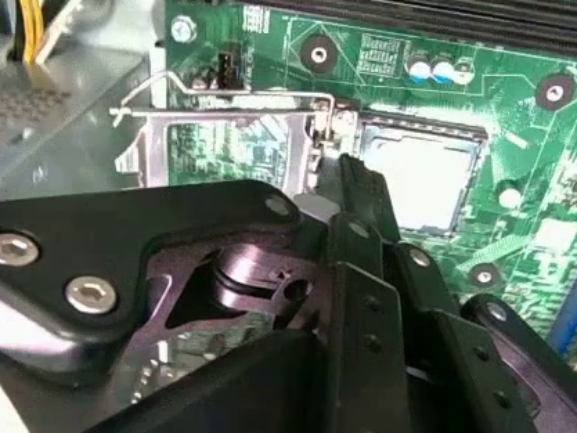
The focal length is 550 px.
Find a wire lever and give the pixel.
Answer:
[269,94]

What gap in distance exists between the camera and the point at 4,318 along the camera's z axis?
0.217 feet

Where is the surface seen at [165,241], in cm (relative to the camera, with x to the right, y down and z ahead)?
(-2.0, 0.4, 8.9)

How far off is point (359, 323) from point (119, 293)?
0.117 feet

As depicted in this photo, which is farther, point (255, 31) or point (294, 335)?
point (255, 31)

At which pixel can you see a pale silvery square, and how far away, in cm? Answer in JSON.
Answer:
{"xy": [426, 177], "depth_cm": 18.5}

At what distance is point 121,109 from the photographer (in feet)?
0.551

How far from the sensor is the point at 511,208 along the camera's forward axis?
19.3 centimetres

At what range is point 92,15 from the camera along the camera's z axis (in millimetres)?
186

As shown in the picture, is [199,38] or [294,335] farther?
[199,38]

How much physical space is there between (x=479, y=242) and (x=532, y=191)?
2.7 centimetres

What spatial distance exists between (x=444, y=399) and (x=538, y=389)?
28mm

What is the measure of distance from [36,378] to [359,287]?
5.1 cm

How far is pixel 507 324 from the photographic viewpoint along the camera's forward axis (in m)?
0.113

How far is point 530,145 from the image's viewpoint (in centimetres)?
18.0

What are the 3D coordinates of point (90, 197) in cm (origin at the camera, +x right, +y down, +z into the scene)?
(-3.2, -0.3, 8.9)

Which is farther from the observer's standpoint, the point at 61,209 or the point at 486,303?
the point at 486,303

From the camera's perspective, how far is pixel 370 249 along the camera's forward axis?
114 mm

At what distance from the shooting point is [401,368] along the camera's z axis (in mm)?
79
